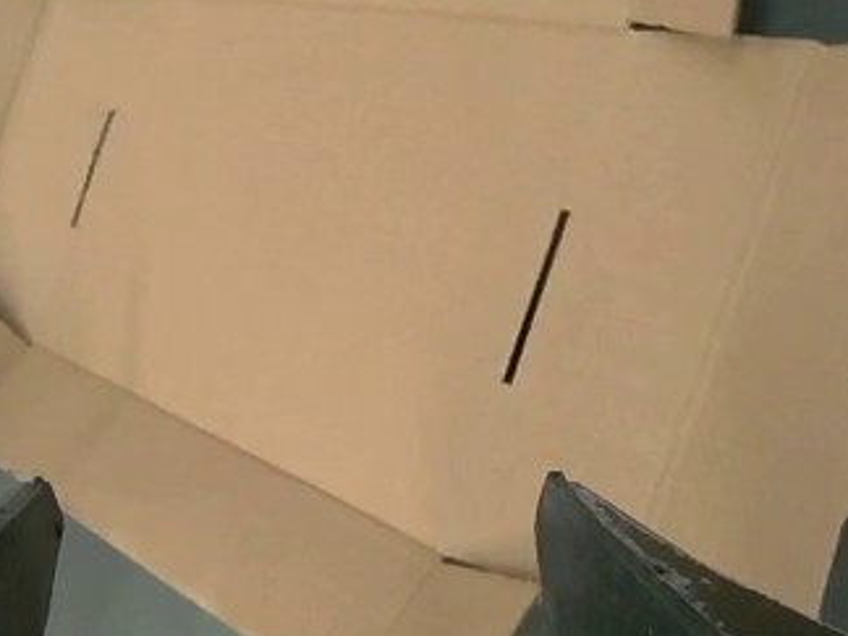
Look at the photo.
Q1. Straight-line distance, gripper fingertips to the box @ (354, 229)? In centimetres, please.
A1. Approximately 24.6 cm.

